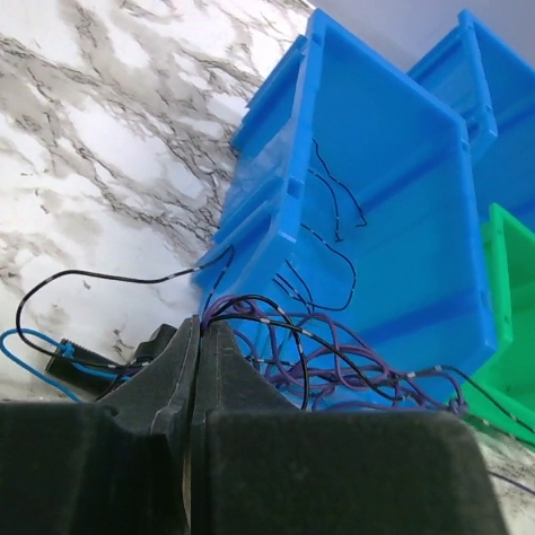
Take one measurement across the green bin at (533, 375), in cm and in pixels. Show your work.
Physical size ≈ 17.2 cm
Opposite edges: (528, 230), (528, 424)
Apparent size = 424 − 230 = 194 px
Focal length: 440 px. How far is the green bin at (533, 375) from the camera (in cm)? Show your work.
Distance = focal length × physical size / apparent size = 440 × 17.2 / 194 = 39.0 cm
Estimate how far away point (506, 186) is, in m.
0.504
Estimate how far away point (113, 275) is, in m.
0.273
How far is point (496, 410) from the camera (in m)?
0.343
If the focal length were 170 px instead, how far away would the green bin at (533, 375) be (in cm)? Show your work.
Distance = focal length × physical size / apparent size = 170 × 17.2 / 194 = 15.1 cm
